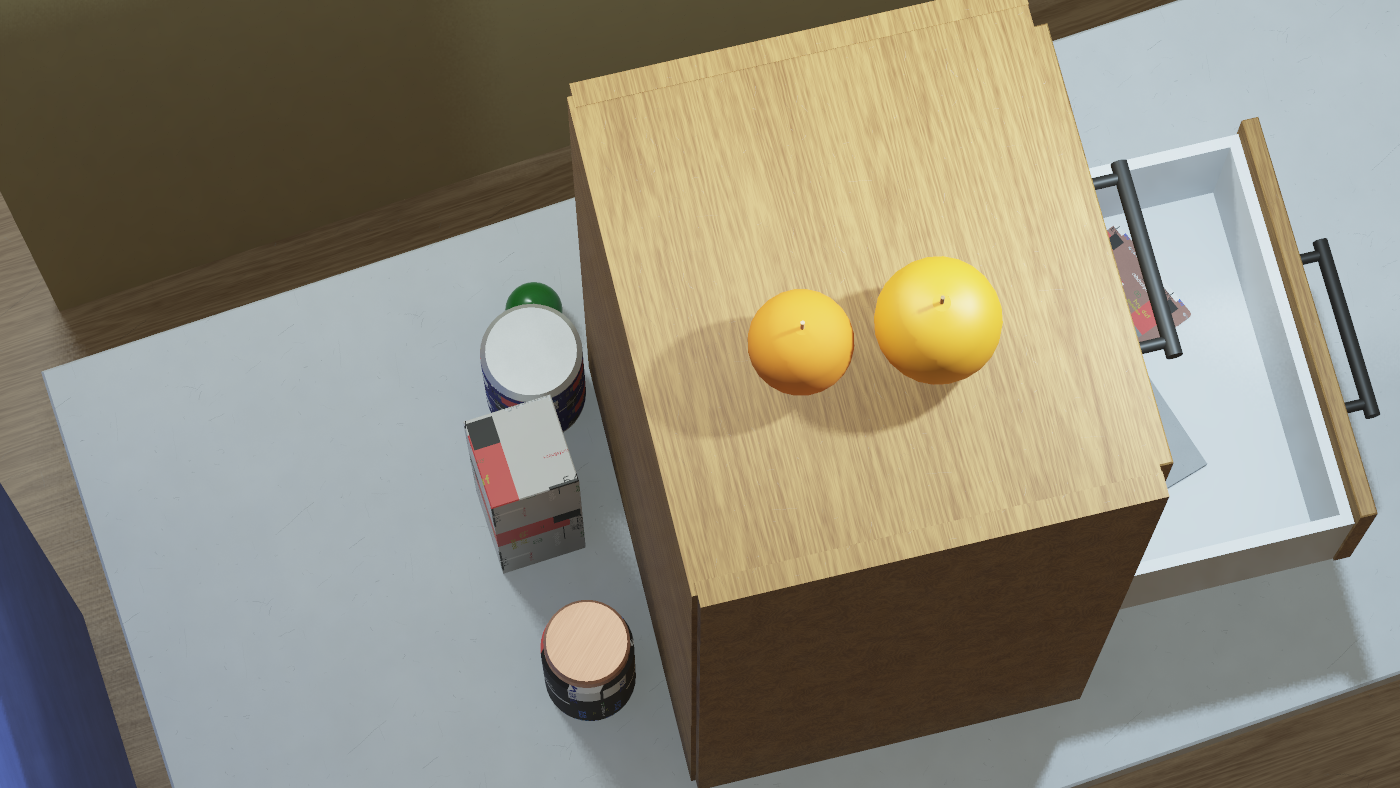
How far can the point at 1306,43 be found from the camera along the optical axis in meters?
3.10

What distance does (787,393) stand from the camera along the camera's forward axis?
239.7 cm

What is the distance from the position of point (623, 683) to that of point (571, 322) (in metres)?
0.26

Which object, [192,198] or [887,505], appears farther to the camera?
[192,198]

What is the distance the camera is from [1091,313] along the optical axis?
2.44 metres

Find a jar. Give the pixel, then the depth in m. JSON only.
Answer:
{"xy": [588, 660], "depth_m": 2.839}

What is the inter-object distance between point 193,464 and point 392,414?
0.15 metres

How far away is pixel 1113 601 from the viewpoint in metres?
2.65

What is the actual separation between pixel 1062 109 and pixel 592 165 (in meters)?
0.29

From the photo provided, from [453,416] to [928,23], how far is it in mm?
663

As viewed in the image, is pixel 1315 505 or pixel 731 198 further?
pixel 1315 505

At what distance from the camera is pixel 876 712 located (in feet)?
9.24

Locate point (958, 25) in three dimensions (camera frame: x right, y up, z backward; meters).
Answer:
(0.159, 0.226, -2.489)

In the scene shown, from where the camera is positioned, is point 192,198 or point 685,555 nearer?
point 685,555

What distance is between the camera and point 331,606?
9.751 ft

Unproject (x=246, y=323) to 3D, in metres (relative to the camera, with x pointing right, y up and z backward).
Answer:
(-0.340, 0.053, -3.033)

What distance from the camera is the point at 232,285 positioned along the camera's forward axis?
150.07 inches

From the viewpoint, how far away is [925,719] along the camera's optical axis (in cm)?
288.6
